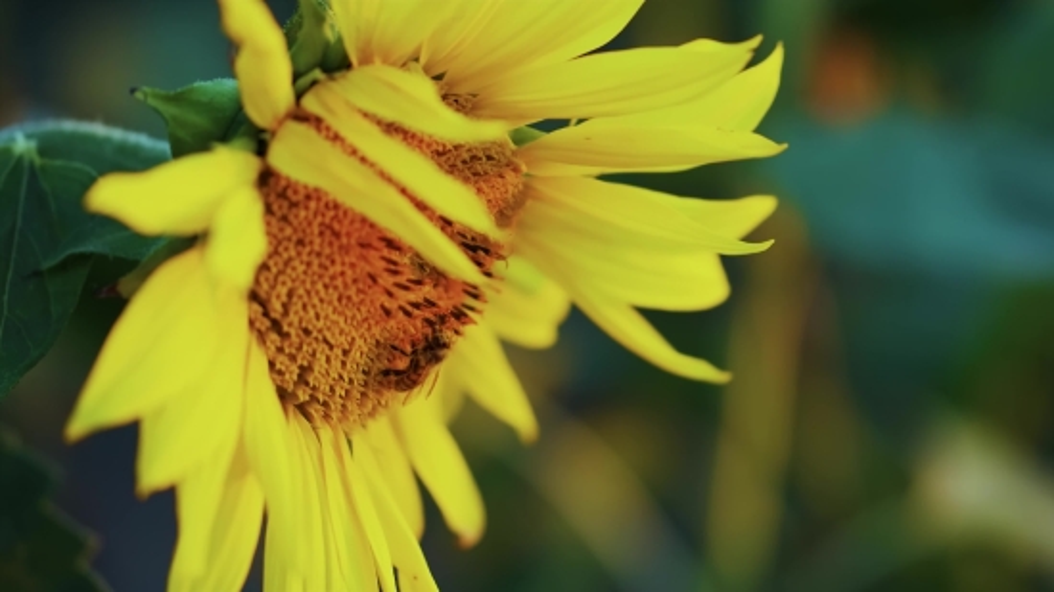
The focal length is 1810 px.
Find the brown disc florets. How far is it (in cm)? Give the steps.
Location: (368, 284)
Endpoints: (280, 395), (491, 142)
Apparent size = sqrt((491 - 280)**2 + (395 - 142)**2) = 329 px
Actual size ~ 8.9 cm
Depth = focal length * actual size / apparent size = 1810 * 8.9 / 329 = 49.0 cm
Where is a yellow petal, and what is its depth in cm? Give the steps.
Location: (608, 85)
Endpoints: (474, 104), (748, 58)
Apparent size = sqrt((748 - 474)**2 + (104 - 58)**2) = 278 px
Actual size ~ 7.3 cm
Depth = focal length * actual size / apparent size = 1810 * 7.3 / 278 = 47.5 cm
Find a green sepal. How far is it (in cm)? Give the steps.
Location: (196, 113)
Endpoints: (137, 98), (240, 112)
Apparent size = sqrt((240 - 137)**2 + (112 - 98)**2) = 104 px
Actual size ~ 2.6 cm
Depth = focal length * actual size / apparent size = 1810 * 2.6 / 104 = 45.2 cm
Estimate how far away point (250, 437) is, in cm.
46.4
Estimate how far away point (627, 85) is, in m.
0.477
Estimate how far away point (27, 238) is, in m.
0.504
